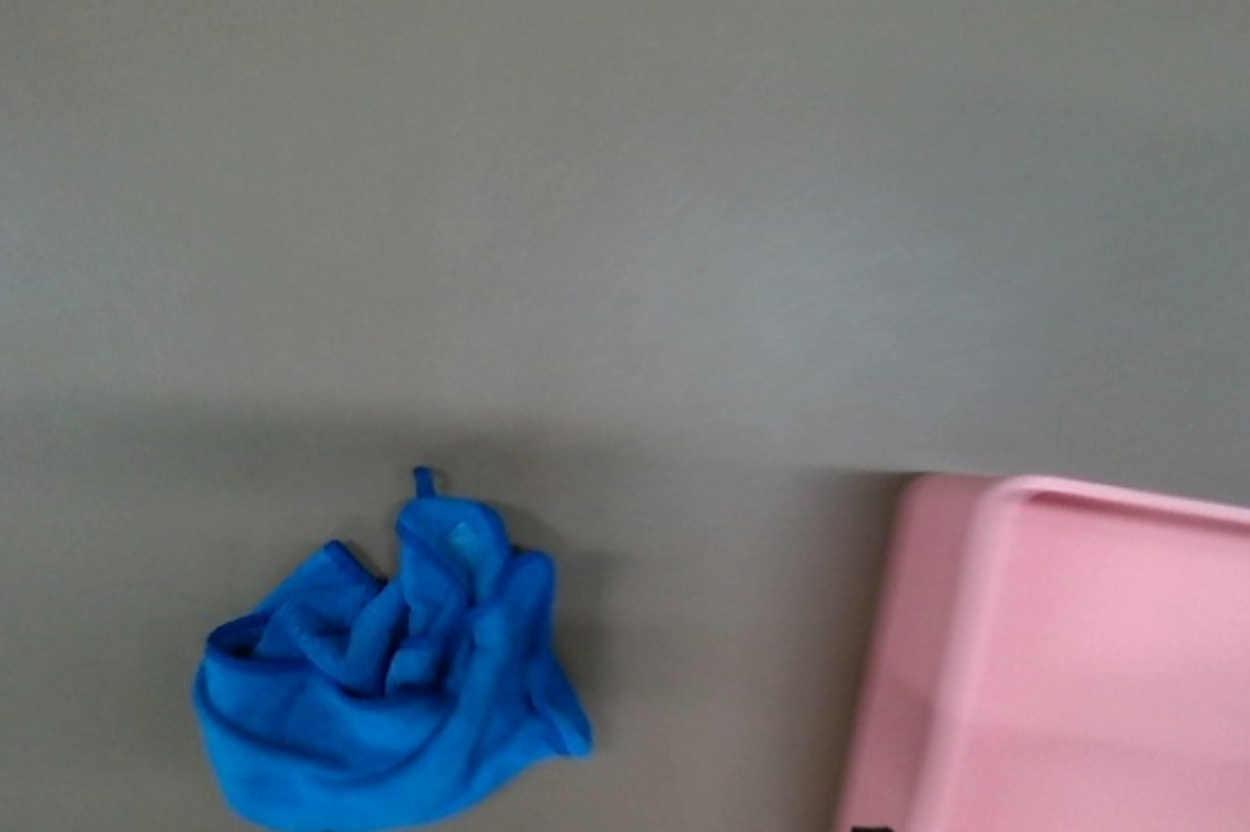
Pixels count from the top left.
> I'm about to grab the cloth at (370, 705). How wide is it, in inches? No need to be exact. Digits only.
6
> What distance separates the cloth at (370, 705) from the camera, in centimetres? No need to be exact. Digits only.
32
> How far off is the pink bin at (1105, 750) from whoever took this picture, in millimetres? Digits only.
363
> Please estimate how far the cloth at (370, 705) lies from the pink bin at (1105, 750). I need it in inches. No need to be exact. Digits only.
12
